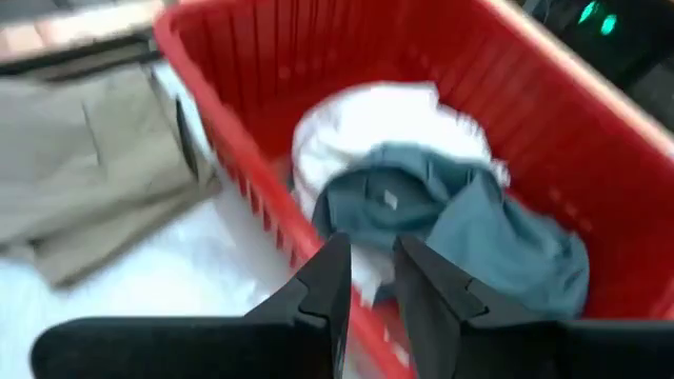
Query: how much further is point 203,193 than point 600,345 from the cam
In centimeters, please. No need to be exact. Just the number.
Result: 47
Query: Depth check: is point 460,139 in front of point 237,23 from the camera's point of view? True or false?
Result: false
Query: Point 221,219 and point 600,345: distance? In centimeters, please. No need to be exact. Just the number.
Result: 51
